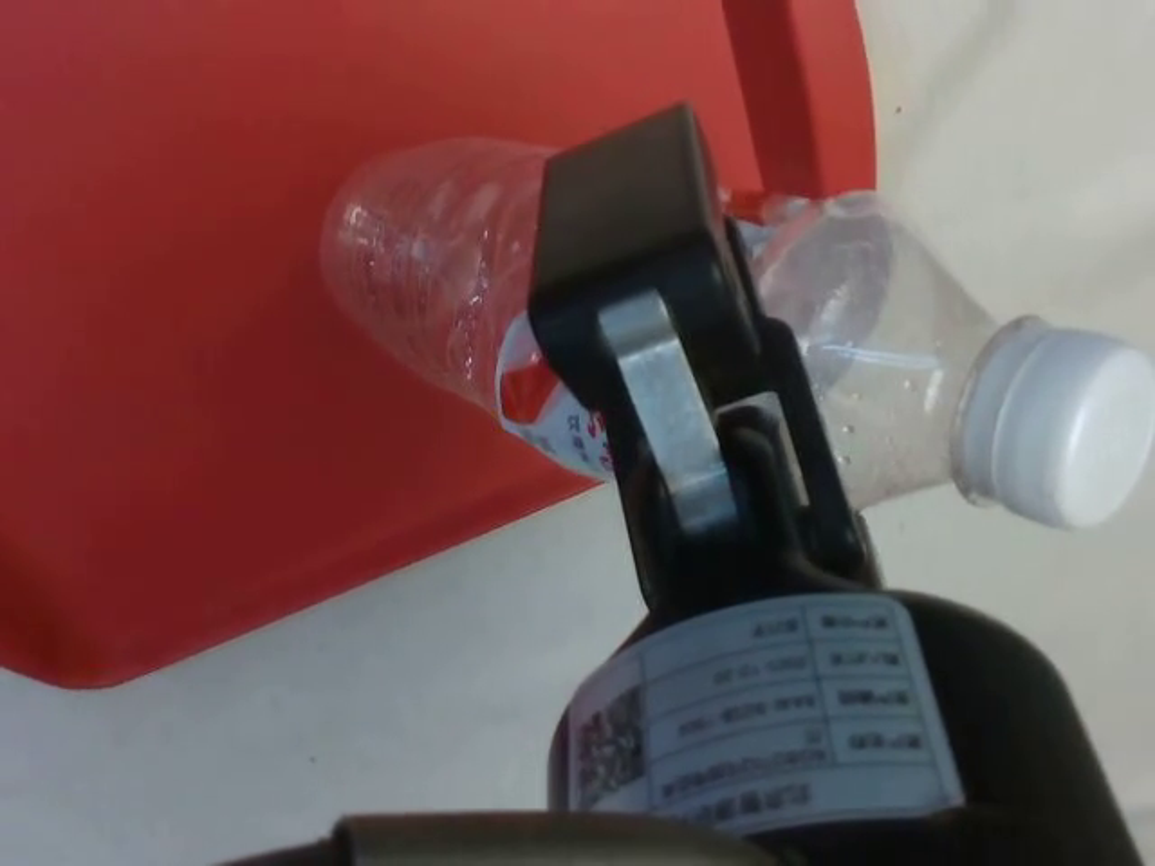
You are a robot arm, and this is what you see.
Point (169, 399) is 0 centimeters above the table.
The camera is 38 centimeters above the table.
